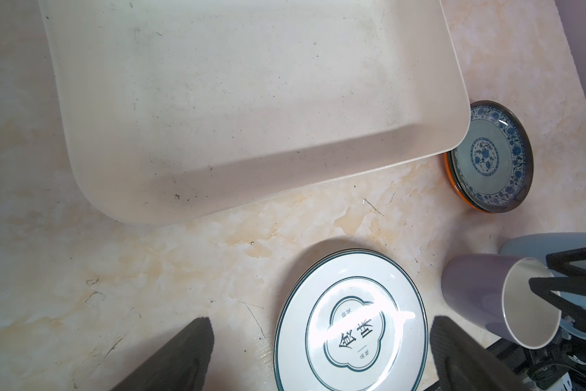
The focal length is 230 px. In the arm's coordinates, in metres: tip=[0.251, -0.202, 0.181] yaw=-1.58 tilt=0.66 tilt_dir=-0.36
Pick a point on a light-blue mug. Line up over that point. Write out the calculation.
Light-blue mug: at (535, 246)
Going straight down, the gripper lands at: (274, 275)
Error right in the picture ≈ 0.338 m
Error up in the picture ≈ 0.026 m
Picture right, in the arm's axes = (cos(yaw), sin(yaw)) = (cos(-1.58), sin(-1.58)) = (-0.009, -1.000)
Picture up, in the arm's axes = (-sin(yaw), cos(yaw)) = (1.000, -0.009)
Move = error right × picture right + error up × picture up = 0.338 × (-0.009, -1.000) + 0.026 × (1.000, -0.009) = (0.023, -0.338) m
Target = tip + move = (0.251, -0.202) + (0.023, -0.338) = (0.274, -0.540) m
Length of the move = √(0.023² + (-0.338)²) = 0.339 m
Already lined up (within 0.02 m)? 0.339 ≥ 0.02, so no
